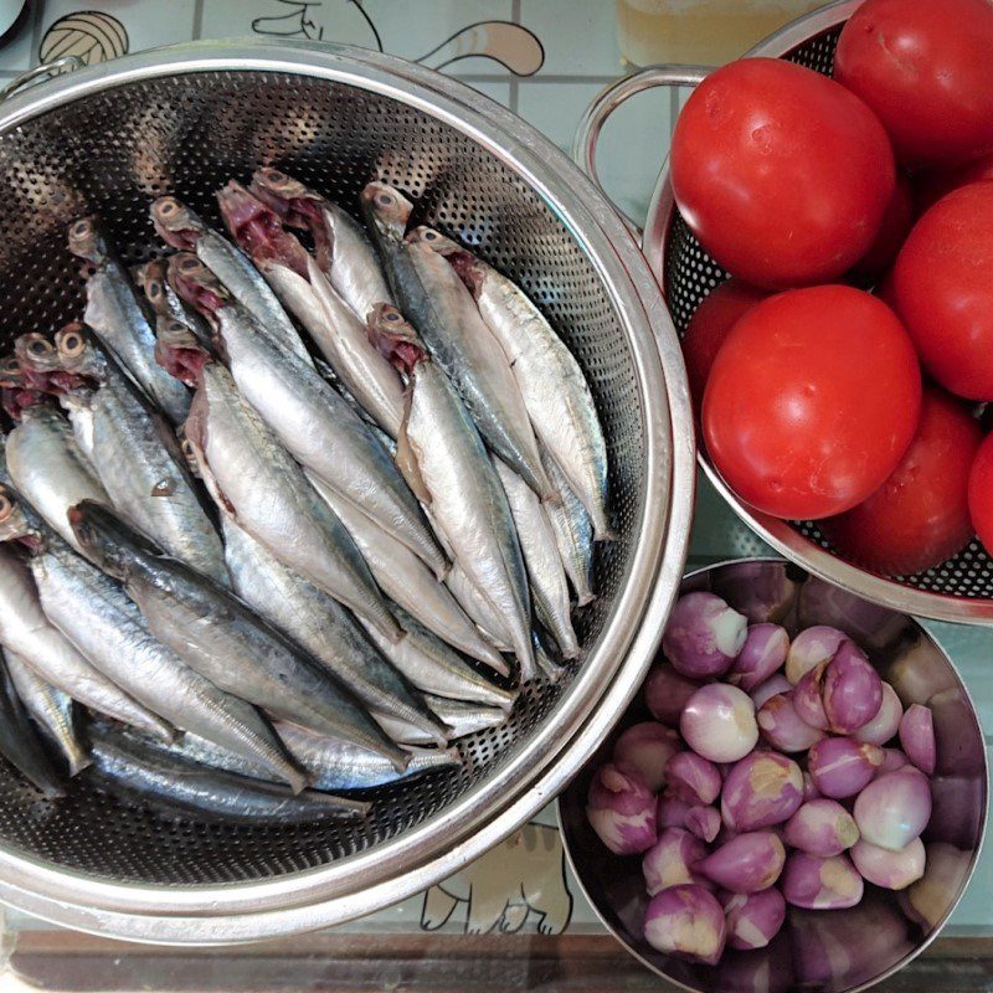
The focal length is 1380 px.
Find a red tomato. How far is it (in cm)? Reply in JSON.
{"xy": [811, 402], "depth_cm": 41.0}
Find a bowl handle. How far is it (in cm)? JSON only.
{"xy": [612, 103], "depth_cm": 46.9}
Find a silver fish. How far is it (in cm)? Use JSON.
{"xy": [459, 480], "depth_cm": 45.3}
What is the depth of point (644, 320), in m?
0.441
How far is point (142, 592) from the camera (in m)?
0.441
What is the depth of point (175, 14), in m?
0.602
